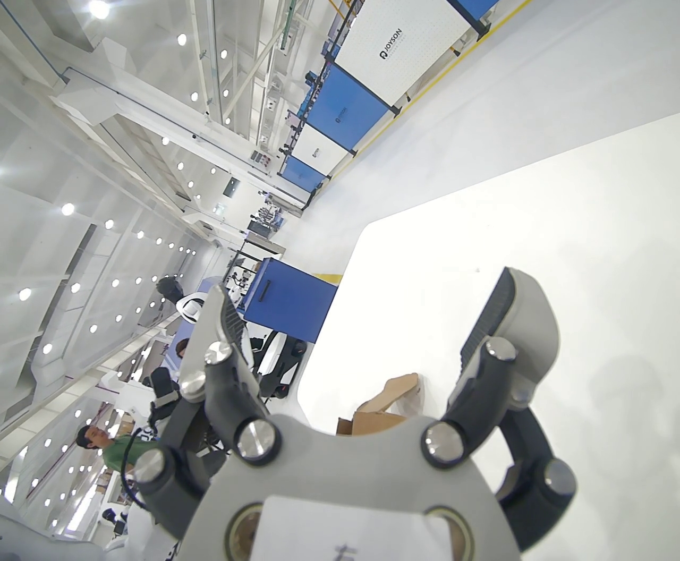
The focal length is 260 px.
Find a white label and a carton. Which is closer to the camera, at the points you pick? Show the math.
White label: pixel (294, 528), depth ≈ 4.4 cm
Carton: pixel (400, 386), depth ≈ 39.3 cm
Depths: 4.4 < 39.3
Closer to the camera: white label
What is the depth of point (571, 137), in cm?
110.1
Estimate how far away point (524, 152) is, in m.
1.309
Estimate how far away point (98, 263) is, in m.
4.680
